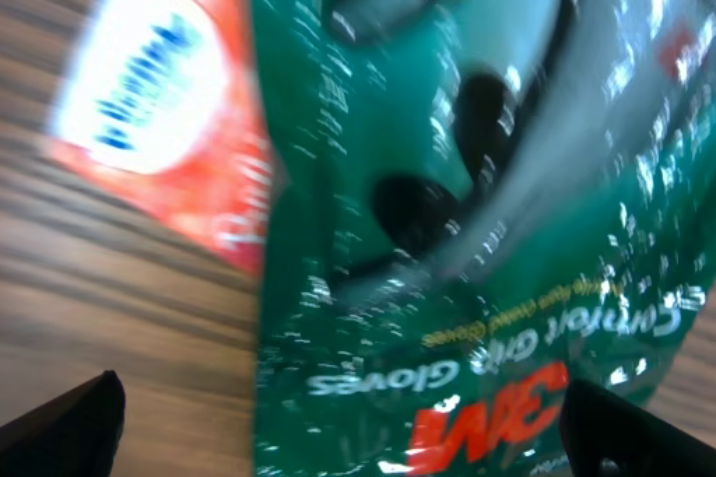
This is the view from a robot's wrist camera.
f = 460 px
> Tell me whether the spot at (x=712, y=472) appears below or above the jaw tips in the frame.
Below
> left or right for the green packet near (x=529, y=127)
Right
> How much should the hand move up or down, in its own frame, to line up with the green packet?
Up: 4.6 cm
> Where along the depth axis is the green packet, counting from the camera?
Approximately 12.0 cm
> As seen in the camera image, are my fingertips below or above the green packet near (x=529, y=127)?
Below
